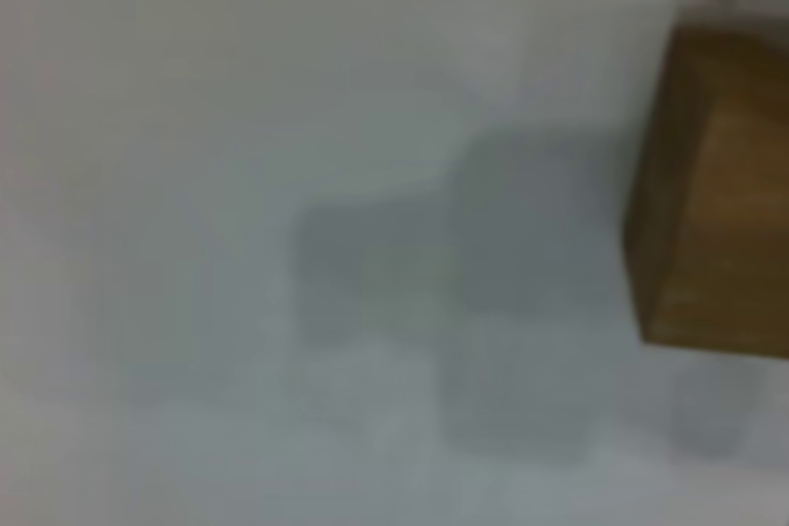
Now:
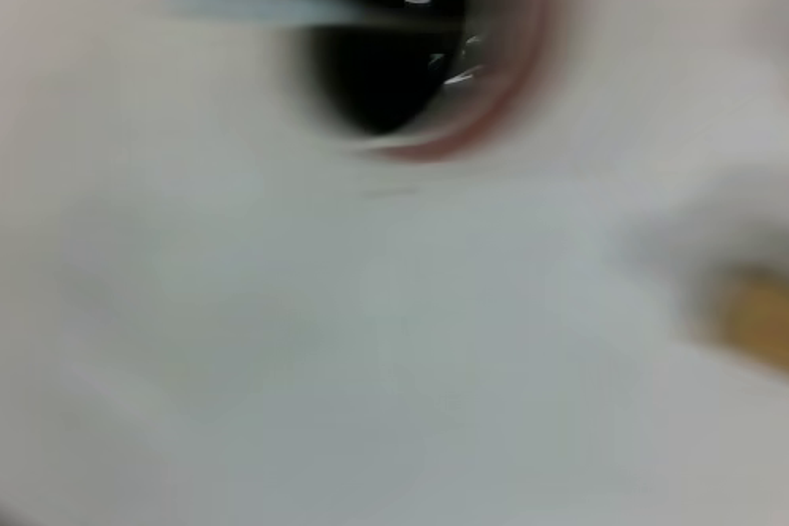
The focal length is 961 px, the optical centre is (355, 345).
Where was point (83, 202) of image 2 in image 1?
out of view
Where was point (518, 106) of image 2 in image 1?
out of view
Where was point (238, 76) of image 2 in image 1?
out of view
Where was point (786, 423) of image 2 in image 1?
out of view
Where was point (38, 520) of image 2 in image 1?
out of view
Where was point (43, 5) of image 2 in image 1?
out of view
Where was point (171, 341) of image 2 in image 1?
out of view
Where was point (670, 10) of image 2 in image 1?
out of view
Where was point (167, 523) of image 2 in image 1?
out of view
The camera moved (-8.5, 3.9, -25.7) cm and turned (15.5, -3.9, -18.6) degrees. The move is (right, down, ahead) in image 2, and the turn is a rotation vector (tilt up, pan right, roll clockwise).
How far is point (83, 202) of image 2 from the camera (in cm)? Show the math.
Match in image 1: out of view, so can't triangulate
Depth by eye ≈ 49.0 cm
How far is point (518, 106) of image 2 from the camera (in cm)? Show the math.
Match in image 1: out of view, so can't triangulate
Depth by eye ≈ 41.1 cm
